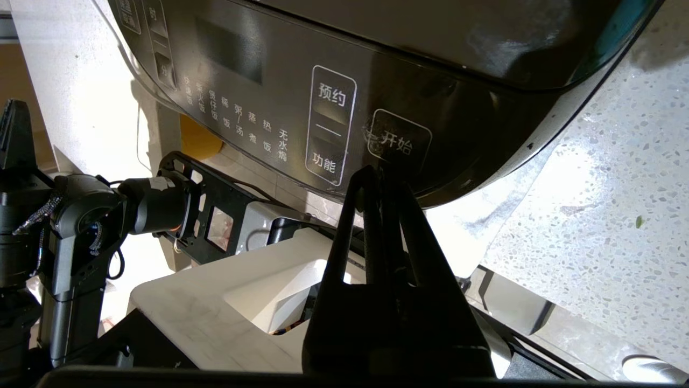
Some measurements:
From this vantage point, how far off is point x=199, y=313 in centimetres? Point x=199, y=313 sits about 24.8 centimeters away.
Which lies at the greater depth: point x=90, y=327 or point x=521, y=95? My answer is point x=90, y=327.
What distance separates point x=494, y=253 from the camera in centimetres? Estimated at 32.2 centimeters.
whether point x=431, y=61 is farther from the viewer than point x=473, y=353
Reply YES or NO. YES.
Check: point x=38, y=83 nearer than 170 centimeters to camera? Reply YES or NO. YES.
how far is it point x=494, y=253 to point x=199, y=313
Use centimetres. ~25.5 centimeters
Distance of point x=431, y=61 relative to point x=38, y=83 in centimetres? 117.7 centimeters or so.
